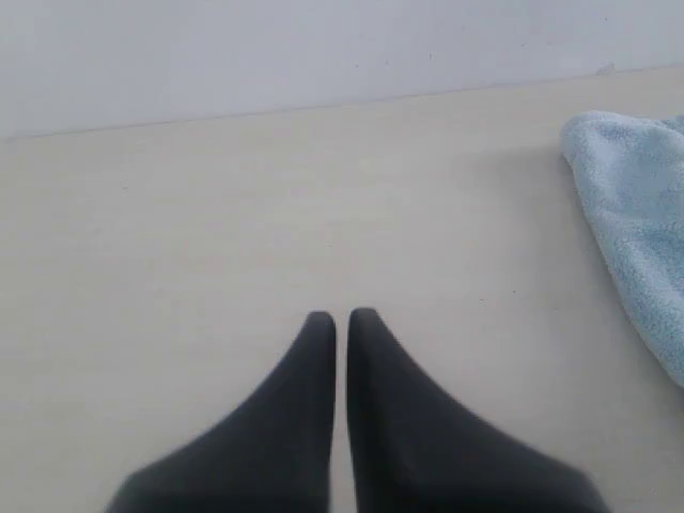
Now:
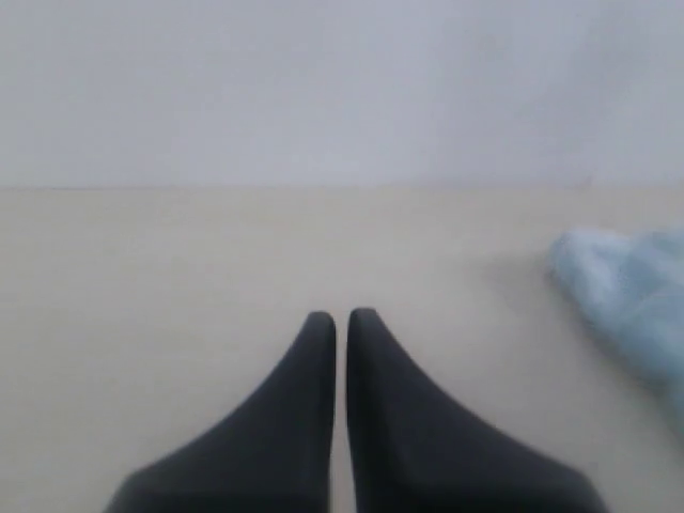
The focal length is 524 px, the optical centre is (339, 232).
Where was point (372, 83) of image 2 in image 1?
out of view
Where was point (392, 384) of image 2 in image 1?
on the gripper
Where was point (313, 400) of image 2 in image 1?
on the gripper
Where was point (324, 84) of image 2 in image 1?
out of view
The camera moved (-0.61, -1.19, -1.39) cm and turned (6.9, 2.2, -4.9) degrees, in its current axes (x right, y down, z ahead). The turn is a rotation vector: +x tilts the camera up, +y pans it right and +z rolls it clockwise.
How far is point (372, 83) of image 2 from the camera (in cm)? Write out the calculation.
In image 1: out of view, so can't triangulate
Estimated depth ≈ 43.3 cm
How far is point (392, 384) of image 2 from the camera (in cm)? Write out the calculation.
In image 1: it moves with the camera, so can't triangulate
Estimated depth ≈ 8.3 cm
